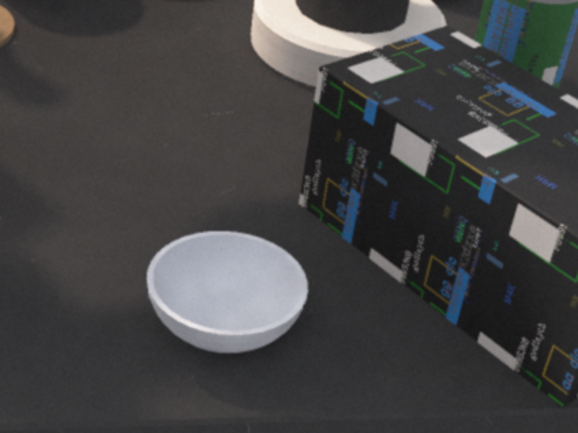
Input: Is the point at (105, 217) or the box at (510, 206) the nearer one?
Output: box at (510, 206)
Input: So is the bowl at (226, 290) further from the camera than 0.76 m, would you say? Reply YES or NO.
Output: NO
Input: Depth of the point at (360, 237) from the viewer? Use m. Leave out the unit.
Output: 0.650
Input: Report the depth value at the point at (281, 136). Use m. Leave out the unit.
Output: 0.746
Input: How much distance separates the camera from the point at (357, 204)? Use m. Leave out the unit.
Output: 0.643
Input: From the camera's point of view, how much farther is the point at (109, 11) than the point at (334, 302)? Use m. Leave out the unit.
Output: 0.245
